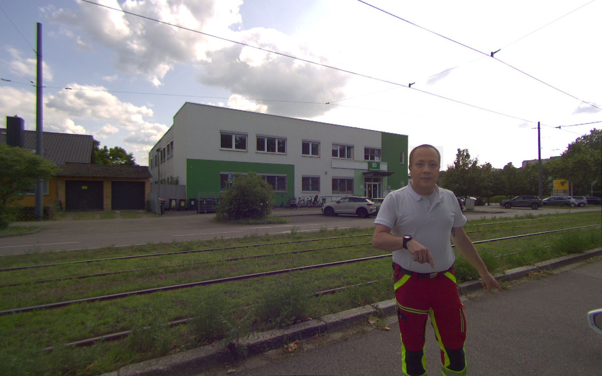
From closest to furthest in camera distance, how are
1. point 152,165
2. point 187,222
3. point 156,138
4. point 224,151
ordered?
point 187,222
point 224,151
point 156,138
point 152,165

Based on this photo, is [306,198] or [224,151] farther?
[306,198]

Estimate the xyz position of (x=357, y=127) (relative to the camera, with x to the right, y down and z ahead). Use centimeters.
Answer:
(669, -740, 3807)

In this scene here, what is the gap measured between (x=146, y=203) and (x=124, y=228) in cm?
1268

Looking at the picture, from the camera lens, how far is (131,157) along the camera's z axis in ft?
138

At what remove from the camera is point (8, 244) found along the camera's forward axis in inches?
370

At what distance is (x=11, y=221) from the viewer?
16473 millimetres

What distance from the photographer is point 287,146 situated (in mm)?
32782

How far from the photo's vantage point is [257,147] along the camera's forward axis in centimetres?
3718

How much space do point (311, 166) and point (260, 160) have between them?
6180 mm

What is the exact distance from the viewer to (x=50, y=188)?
971 inches

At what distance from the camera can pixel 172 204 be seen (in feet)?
85.1

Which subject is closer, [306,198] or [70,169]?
[70,169]

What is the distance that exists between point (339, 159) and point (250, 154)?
11212mm

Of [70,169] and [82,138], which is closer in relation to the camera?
[70,169]

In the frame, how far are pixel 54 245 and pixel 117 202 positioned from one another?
17.6 m

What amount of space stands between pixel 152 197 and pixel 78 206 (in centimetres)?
544

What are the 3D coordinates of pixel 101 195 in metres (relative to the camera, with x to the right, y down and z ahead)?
(-15.70, 0.38, 23.99)

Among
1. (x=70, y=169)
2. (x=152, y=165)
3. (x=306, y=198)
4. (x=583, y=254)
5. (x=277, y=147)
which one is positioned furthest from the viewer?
(x=152, y=165)

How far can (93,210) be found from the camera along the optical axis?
22329mm

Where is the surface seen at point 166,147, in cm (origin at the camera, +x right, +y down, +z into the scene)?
(-1631, -485, 3674)

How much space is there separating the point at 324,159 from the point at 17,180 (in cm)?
2654

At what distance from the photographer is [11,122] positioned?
25.5m
